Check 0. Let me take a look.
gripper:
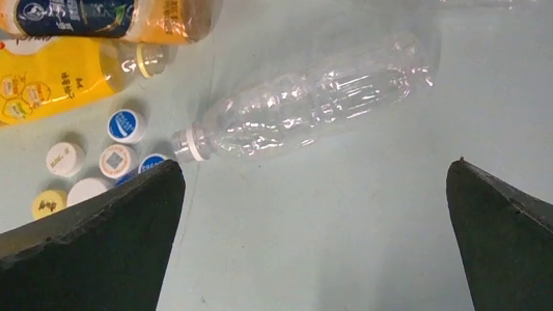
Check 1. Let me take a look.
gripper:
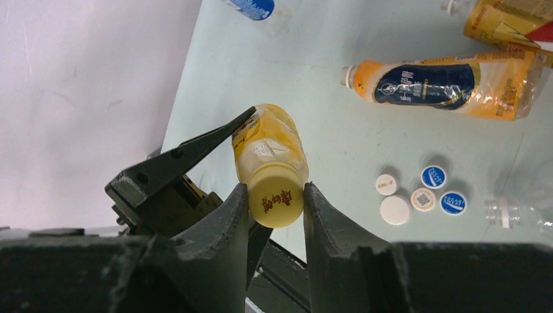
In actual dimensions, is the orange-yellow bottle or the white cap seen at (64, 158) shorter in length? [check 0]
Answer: The white cap.
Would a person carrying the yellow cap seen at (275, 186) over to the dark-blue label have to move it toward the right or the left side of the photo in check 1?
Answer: Right.
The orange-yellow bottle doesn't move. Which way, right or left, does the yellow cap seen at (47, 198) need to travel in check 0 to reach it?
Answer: Right.
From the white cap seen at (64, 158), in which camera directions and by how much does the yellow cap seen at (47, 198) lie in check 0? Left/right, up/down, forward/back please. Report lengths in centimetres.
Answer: Left: 1.2 cm; down: 3.4 cm; back: 0.7 cm.
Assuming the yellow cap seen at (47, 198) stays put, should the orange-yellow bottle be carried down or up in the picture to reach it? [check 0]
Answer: Down.
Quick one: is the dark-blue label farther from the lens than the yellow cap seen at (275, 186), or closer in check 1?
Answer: Farther.
